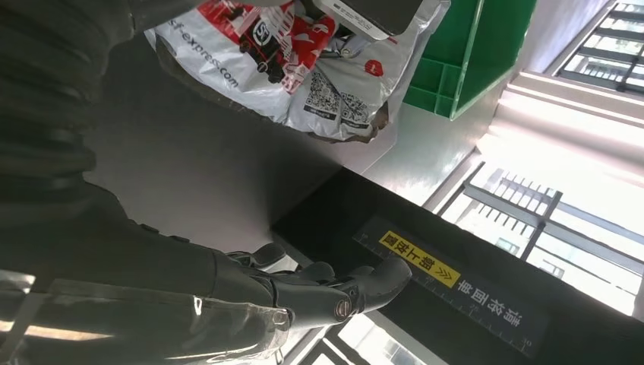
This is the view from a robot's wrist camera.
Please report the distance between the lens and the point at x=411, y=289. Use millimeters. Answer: ~324mm
